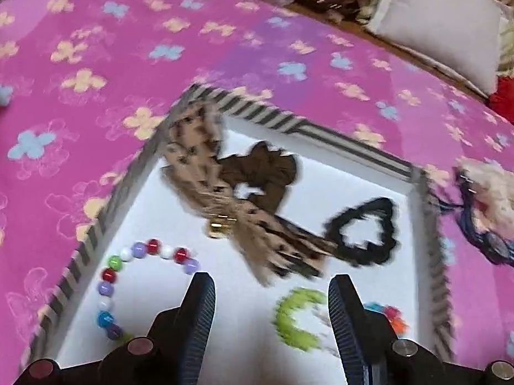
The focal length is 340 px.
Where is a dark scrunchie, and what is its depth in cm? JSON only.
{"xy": [379, 252], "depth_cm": 24.8}
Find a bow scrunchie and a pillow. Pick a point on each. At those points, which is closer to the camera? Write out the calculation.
Bow scrunchie: at (272, 244), depth ~ 21.5 cm
Pillow: at (435, 15), depth ~ 70.4 cm
Comparison: 21.5 < 70.4
Closer: bow scrunchie
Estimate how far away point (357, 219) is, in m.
0.270
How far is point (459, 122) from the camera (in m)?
0.486
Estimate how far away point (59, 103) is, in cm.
26.0
